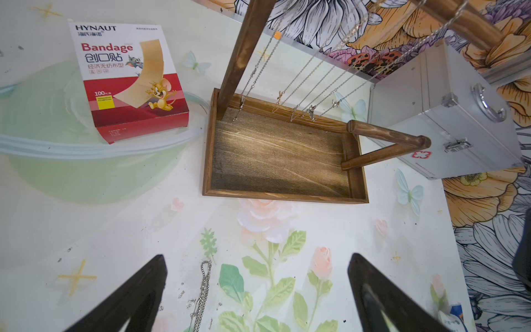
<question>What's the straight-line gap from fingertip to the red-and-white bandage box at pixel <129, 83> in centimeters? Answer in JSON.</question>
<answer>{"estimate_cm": 25.2}</answer>
